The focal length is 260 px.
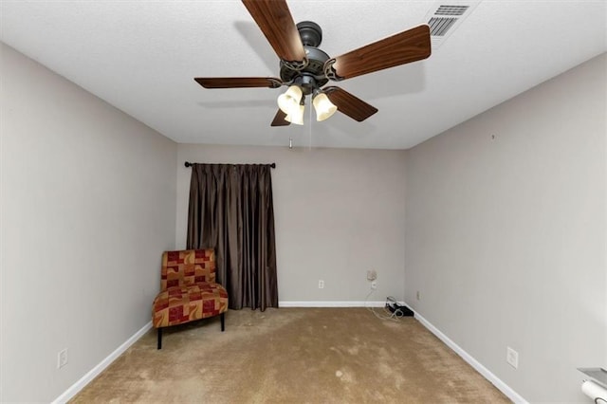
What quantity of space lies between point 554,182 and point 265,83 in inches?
77.3

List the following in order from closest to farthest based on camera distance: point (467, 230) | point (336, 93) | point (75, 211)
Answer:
point (336, 93) < point (75, 211) < point (467, 230)

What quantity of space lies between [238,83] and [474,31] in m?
1.19

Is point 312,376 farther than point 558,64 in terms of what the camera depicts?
Yes

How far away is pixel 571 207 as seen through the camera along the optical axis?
64.2 inches

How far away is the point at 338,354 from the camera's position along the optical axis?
2527 mm

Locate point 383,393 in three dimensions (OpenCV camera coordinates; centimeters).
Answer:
(62, 148, 202)

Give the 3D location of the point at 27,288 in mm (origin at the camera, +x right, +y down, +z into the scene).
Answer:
(-1723, 543, 1629)

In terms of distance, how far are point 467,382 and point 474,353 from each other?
314 millimetres

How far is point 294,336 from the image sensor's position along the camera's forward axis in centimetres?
287

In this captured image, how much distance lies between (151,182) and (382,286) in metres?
3.34

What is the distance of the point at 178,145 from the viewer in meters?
3.62

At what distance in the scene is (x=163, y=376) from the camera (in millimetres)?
2180

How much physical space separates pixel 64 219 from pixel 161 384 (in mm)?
1473

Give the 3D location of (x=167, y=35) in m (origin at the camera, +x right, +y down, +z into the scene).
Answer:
(-0.70, -0.86, 1.35)

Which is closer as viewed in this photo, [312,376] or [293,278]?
[312,376]

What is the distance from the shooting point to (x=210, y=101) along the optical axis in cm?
219

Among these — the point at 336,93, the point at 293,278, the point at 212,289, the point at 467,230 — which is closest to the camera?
the point at 336,93

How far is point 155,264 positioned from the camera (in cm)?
306

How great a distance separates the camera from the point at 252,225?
143 inches

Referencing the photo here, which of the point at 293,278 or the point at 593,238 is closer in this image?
the point at 593,238

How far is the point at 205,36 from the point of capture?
135 centimetres

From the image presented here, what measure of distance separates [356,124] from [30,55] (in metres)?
2.49
